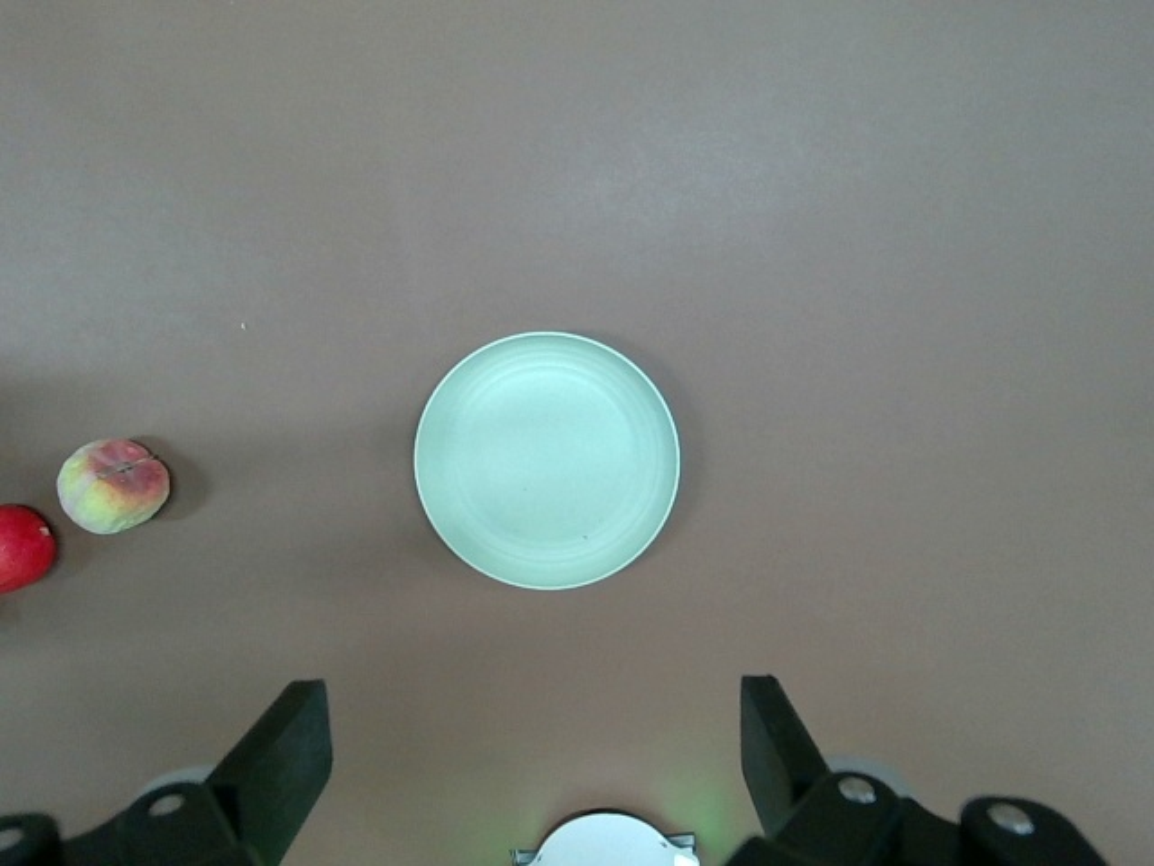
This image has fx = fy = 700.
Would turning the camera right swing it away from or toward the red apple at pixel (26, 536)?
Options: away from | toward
away from
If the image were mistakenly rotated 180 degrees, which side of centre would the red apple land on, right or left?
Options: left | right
right
